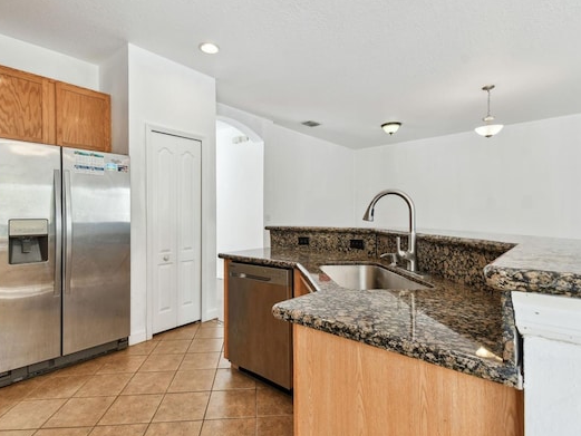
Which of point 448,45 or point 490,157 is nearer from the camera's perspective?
point 448,45

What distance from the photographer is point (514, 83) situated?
368 cm

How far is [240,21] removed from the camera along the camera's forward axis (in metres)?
2.41

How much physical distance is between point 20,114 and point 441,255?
3134mm

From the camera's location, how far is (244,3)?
2.20 metres

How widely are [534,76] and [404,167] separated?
10.7ft

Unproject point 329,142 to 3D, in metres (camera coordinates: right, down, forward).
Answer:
(0.78, -1.54, 6.55)

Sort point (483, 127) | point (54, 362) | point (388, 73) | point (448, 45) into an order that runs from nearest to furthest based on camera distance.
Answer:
point (54, 362) < point (448, 45) < point (388, 73) < point (483, 127)

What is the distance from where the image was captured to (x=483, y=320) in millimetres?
933

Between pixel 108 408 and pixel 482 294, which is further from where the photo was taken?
pixel 108 408

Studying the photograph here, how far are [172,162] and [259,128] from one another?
213cm

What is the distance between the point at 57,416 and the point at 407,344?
205 centimetres

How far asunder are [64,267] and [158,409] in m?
1.23

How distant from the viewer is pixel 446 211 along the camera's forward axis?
6228mm

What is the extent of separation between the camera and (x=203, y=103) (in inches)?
131

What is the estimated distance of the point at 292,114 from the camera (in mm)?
4740

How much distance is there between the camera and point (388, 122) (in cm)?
512

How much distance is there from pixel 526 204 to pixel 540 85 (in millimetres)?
2309

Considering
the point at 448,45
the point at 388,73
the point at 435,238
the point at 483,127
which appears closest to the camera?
the point at 435,238

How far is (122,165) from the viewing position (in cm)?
256

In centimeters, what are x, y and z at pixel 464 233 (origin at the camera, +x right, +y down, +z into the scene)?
(100, 9, 193)

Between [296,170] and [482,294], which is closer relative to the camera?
[482,294]

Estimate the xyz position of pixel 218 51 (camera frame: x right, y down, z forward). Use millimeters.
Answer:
(-663, -1506, 2855)
